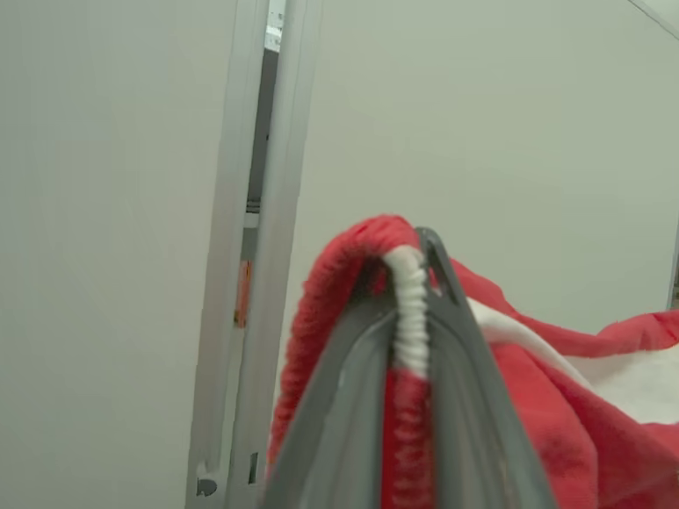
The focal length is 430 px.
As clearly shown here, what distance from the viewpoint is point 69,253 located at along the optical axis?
1.283 feet

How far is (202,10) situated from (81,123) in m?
0.15

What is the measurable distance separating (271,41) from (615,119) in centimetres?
64.9

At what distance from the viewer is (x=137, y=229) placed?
0.41 metres

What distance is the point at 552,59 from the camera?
62.6 cm

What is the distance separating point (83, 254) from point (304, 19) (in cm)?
31.2

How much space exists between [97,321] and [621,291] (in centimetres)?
85.7

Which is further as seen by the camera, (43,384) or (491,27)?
(491,27)

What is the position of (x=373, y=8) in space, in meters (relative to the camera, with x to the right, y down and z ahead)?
(0.040, -0.293, 0.483)

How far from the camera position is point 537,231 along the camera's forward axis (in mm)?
657

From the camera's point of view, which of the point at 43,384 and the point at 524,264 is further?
the point at 524,264

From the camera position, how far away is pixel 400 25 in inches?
19.75

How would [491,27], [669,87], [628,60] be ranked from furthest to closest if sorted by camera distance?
[669,87] → [628,60] → [491,27]

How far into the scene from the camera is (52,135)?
0.37 metres

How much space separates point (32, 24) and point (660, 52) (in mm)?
1024

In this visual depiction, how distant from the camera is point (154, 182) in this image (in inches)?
16.16

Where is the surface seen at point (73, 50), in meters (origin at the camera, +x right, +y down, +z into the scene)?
(-0.222, -0.171, 0.367)

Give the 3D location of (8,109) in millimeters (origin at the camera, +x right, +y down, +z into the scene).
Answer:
(-262, -116, 356)

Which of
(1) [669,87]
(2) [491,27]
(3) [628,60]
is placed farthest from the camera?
(1) [669,87]

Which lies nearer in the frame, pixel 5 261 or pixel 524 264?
pixel 5 261

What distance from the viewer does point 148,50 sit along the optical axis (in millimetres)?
390

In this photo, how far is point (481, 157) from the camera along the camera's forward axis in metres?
0.59

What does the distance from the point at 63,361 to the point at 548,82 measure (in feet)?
2.35
